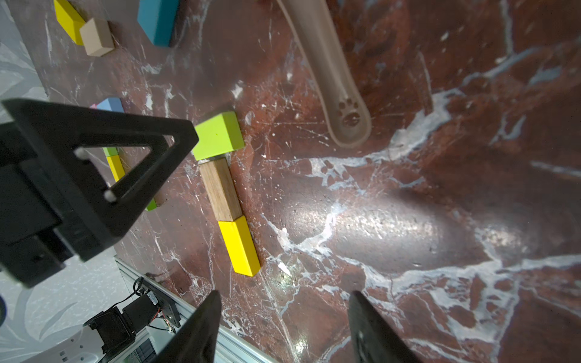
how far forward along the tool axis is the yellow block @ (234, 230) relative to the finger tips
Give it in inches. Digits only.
4.1
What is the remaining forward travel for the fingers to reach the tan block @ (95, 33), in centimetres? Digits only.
23.7
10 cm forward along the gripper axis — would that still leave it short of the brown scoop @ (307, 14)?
No
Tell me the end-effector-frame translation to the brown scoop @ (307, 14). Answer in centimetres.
right 1.1, up 11.3, forward 6.5
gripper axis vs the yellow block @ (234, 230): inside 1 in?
No
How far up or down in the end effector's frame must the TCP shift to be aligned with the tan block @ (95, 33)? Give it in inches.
up 5.1
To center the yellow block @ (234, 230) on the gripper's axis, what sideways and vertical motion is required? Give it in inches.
left 2.0, down 1.8
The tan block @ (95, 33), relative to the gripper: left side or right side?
left
